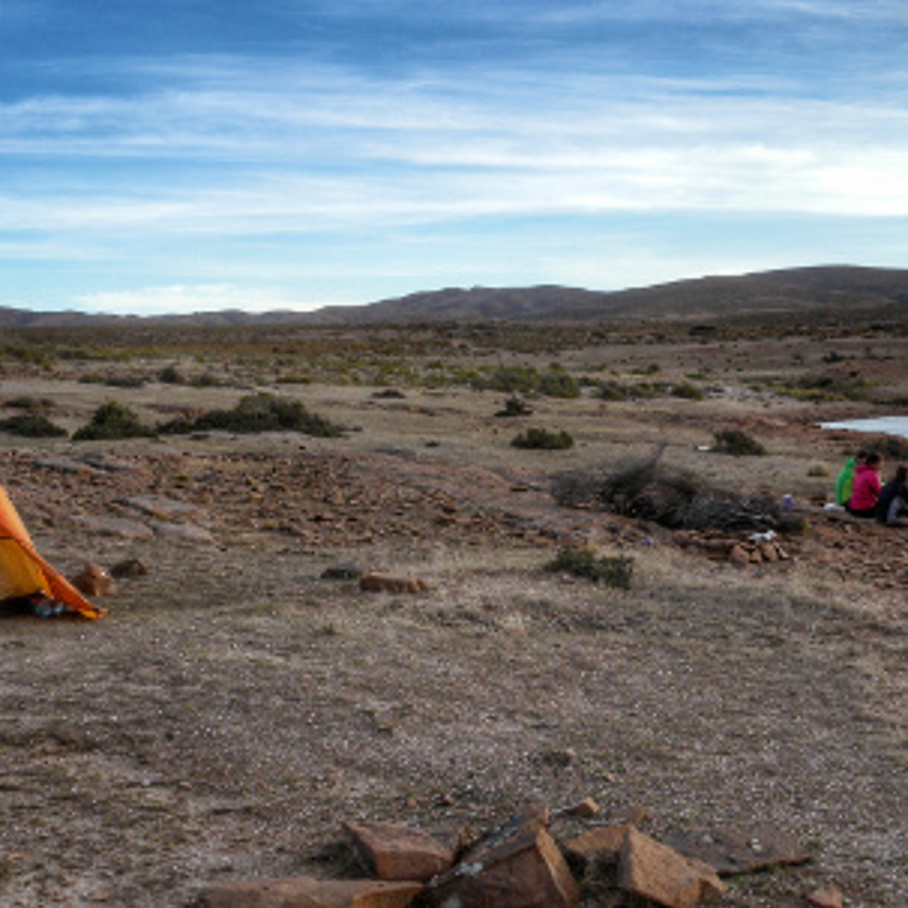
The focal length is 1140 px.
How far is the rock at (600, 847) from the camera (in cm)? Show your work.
Endpoints: (562, 846), (624, 846)
True span ≈ 28.9 cm
Span in the image = 624 - 562 = 62 px
Depth = focal length × true span / span in the image = 1140 × 28.9 / 62 = 531.4 cm
